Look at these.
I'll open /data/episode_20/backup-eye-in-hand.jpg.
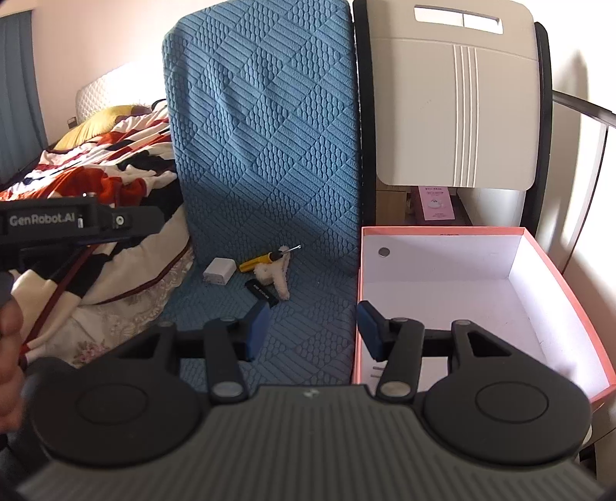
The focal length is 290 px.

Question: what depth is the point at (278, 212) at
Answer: 52 cm

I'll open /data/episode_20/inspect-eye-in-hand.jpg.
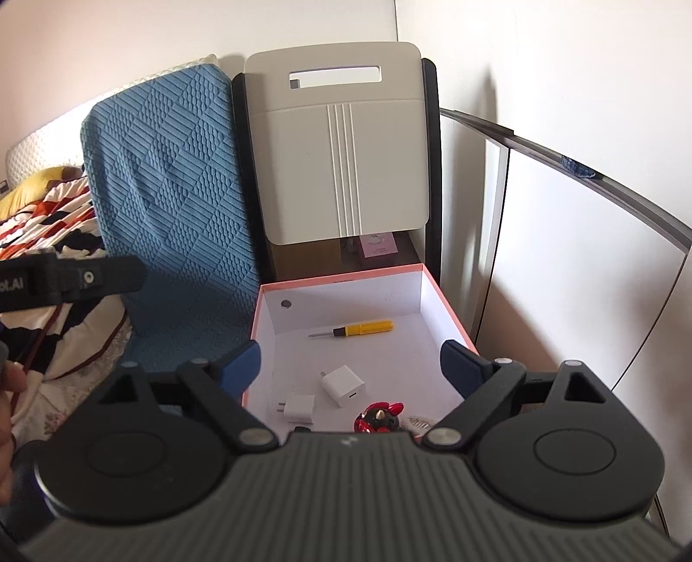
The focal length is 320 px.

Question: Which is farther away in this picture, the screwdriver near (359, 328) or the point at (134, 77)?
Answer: the point at (134, 77)

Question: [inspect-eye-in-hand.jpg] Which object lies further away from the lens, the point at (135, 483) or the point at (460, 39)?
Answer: the point at (460, 39)

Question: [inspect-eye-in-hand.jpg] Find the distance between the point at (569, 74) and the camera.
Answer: 28 cm

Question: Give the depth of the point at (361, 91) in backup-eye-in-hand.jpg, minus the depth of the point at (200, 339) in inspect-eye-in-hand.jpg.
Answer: -24 cm

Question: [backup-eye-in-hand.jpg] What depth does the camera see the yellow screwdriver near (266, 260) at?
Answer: 53 cm

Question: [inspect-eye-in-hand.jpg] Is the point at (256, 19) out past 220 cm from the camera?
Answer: no

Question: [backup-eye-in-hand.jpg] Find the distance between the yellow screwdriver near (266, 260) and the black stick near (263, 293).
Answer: 6 cm

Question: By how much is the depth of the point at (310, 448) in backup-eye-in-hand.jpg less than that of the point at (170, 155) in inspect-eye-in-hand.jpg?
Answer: 44 cm

